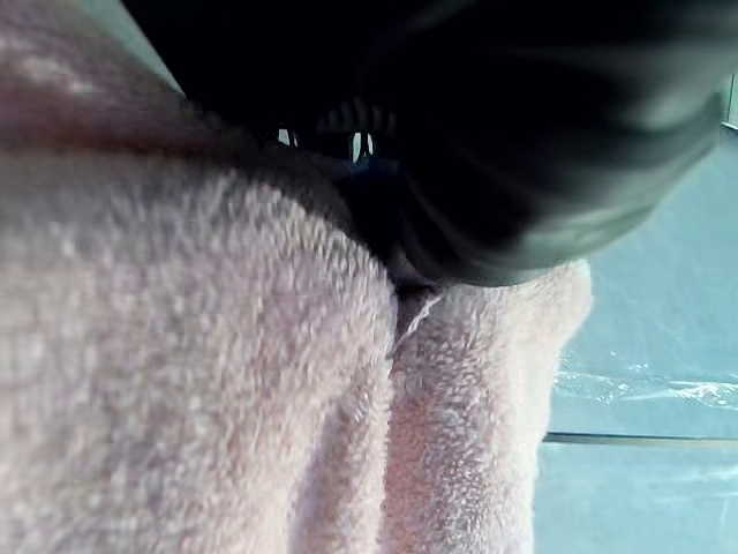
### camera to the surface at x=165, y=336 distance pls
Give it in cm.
Roughly 7.3 centimeters from the viewpoint.

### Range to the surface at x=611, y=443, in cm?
Around 22.2 centimeters.

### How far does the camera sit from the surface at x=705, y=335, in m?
That's 0.238 meters.

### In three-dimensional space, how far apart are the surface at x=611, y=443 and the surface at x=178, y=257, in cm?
About 26.3 centimeters.

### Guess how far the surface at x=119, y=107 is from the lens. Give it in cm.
Approximately 7.1 centimeters.

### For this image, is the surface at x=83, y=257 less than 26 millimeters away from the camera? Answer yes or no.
no

